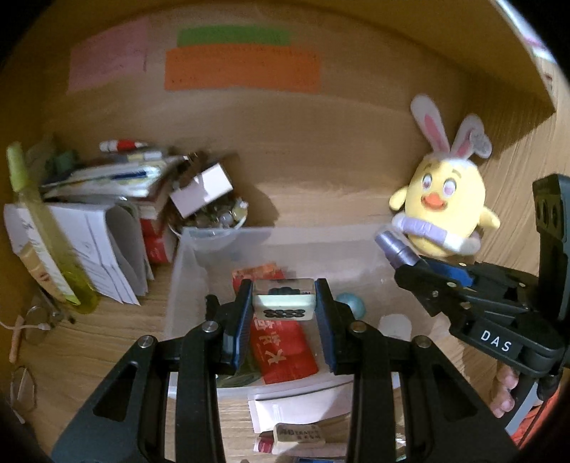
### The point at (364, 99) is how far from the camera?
0.274 m.

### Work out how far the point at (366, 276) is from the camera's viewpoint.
0.289 m.

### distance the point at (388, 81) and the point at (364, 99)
0.058 m.

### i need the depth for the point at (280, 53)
0.217 m.

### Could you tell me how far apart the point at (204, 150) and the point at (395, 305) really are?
0.336 m.

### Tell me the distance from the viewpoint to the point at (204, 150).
0.280 m.

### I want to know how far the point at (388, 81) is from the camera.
0.256 m.

